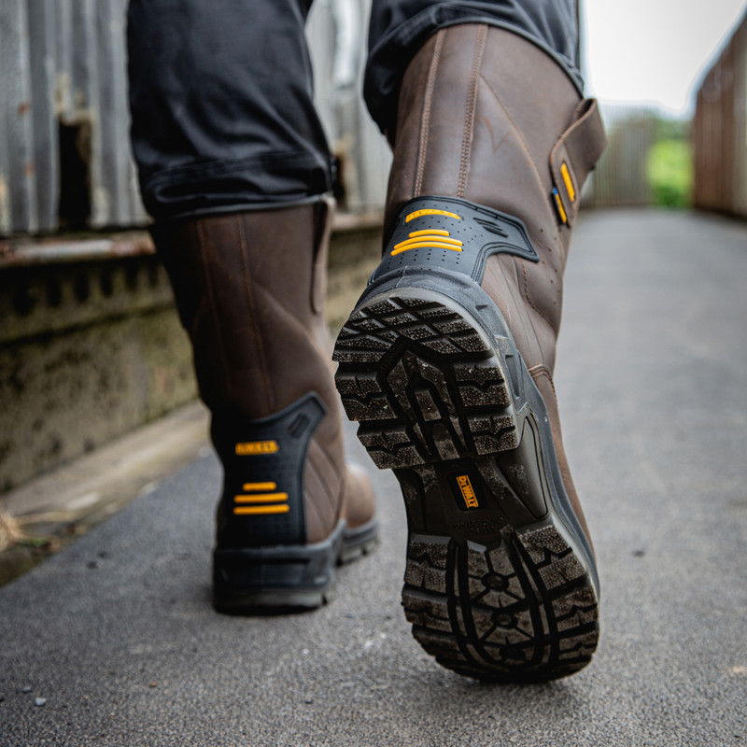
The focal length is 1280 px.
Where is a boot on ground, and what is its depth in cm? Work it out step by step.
Position in the image: (270, 403)
Opposite edges: (242, 213), (301, 608)
Apparent span = √((301 - 242)² + (608 - 213)²) = 399 px
True span ≈ 27.2 cm
Depth = focal length × true span / apparent span = 1280 × 27.2 / 399 = 87.3 cm
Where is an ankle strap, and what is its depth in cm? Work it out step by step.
Position in the image: (576, 158)
Opposite edges: (561, 221), (592, 99)
Apparent span = √((592 - 561)² + (221 - 99)²) = 126 px
True span ≈ 7.6 cm
Depth = focal length × true span / apparent span = 1280 × 7.6 / 126 = 77.2 cm
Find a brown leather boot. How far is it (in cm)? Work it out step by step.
Position in the image: (479, 356)
Opposite edges: (470, 24), (488, 678)
Apparent span = √((488 - 470)² + (678 - 24)²) = 654 px
True span ≈ 35.9 cm
Depth = focal length × true span / apparent span = 1280 × 35.9 / 654 = 70.3 cm
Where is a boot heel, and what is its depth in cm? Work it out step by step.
Position in the image: (268, 514)
Opposite edges: (268, 417), (270, 606)
Apparent span = √((270 - 268)² + (606 - 417)²) = 189 px
True span ≈ 12.9 cm
Depth = focal length × true span / apparent span = 1280 × 12.9 / 189 = 87.4 cm
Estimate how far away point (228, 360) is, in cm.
86.4
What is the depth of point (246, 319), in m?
0.857
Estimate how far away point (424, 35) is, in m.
0.757
